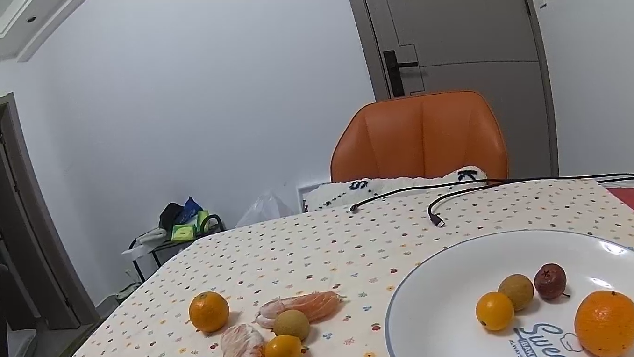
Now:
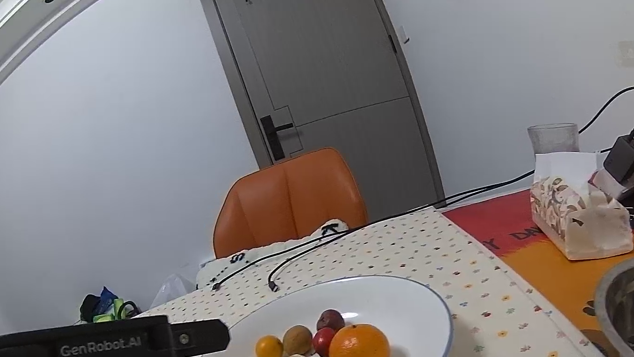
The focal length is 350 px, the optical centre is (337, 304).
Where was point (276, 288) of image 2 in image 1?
[442, 224]
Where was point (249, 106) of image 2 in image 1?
[373, 38]
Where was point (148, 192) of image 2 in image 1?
[252, 107]
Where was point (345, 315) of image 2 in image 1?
[567, 275]
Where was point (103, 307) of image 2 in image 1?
[185, 217]
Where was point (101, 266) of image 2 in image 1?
[190, 176]
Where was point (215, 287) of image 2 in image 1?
[353, 209]
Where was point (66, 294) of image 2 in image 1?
[148, 199]
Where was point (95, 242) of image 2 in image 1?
[187, 151]
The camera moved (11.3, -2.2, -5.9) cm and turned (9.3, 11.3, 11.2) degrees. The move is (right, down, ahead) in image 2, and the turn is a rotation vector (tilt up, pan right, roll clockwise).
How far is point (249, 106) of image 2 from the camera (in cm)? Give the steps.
Same point in image 1: (373, 38)
Lens distortion: too large to triangulate
Depth ≈ 149.5 cm
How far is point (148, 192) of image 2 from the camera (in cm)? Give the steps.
Same point in image 1: (252, 107)
Lens distortion: too large to triangulate
Depth ≈ 160.9 cm
